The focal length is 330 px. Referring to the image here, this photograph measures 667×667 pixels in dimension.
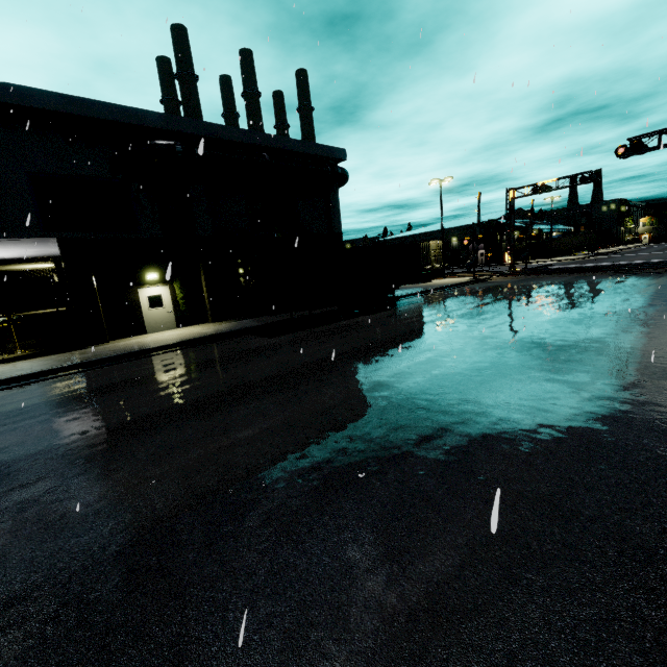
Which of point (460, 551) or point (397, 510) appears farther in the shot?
point (397, 510)

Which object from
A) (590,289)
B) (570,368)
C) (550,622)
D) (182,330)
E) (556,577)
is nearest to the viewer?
(550,622)

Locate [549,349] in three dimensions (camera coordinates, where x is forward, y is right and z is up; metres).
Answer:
(8.64, 5.60, -0.42)

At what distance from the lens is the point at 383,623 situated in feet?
8.23

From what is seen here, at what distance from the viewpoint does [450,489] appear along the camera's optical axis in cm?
387

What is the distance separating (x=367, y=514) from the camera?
11.9 ft

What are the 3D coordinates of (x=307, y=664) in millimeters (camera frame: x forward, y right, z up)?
(2299, -176, -2281)

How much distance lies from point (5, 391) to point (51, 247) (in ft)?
34.0

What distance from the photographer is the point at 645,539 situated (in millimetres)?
2971

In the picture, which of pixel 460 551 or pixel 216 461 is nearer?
pixel 460 551

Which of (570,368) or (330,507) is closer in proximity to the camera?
(330,507)

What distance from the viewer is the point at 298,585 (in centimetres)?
289

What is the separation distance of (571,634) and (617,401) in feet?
14.8

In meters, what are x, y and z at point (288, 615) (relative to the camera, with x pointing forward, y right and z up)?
(2.64, -0.36, -2.23)

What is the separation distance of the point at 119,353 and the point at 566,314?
1721cm

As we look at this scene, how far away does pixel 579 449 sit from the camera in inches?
171

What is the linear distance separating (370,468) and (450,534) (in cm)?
136

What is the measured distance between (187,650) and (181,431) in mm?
4081

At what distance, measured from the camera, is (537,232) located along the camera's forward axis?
7494 centimetres

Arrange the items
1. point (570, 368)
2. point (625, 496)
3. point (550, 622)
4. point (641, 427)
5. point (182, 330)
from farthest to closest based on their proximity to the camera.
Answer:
point (182, 330)
point (570, 368)
point (641, 427)
point (625, 496)
point (550, 622)

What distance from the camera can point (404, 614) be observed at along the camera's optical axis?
256 cm

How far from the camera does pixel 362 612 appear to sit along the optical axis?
2605mm

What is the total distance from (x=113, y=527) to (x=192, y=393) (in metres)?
4.55
